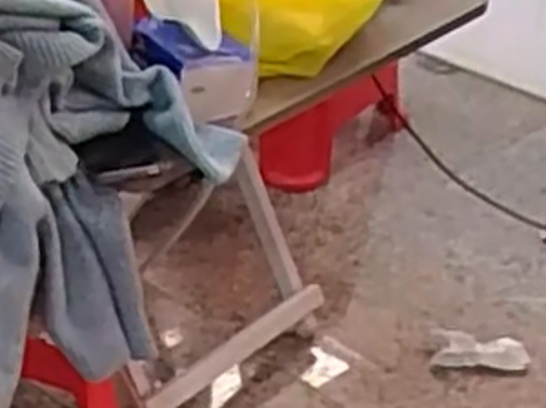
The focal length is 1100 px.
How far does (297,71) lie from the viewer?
1145 mm

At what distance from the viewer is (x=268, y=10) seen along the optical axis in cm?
109.0

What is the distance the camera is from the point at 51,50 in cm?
90.6

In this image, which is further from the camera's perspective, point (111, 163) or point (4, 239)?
point (111, 163)

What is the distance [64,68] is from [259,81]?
0.247 m

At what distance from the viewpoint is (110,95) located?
1007 mm

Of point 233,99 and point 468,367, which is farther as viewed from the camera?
point 468,367

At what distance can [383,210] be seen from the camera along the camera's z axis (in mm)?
1819

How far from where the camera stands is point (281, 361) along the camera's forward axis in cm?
154.0

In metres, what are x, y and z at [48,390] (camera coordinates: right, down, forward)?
(-0.290, 0.243, 1.409)

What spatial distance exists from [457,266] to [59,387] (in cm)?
65.9

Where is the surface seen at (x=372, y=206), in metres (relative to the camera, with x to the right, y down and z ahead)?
(0.160, 0.004, 1.850)

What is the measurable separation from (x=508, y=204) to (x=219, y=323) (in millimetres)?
553

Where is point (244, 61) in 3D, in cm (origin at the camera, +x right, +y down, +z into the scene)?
(-2.7, -13.6, 104.8)

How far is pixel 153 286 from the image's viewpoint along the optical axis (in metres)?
1.647

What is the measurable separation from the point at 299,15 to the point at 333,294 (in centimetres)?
65.6

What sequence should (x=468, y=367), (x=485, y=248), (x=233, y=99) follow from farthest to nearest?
(x=485, y=248) → (x=468, y=367) → (x=233, y=99)

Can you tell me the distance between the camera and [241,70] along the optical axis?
1.059 meters

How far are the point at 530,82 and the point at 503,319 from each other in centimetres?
70.0

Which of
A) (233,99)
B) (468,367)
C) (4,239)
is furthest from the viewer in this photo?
(468,367)

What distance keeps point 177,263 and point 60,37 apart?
0.828 metres

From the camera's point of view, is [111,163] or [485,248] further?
[485,248]

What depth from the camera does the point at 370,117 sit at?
1969 millimetres
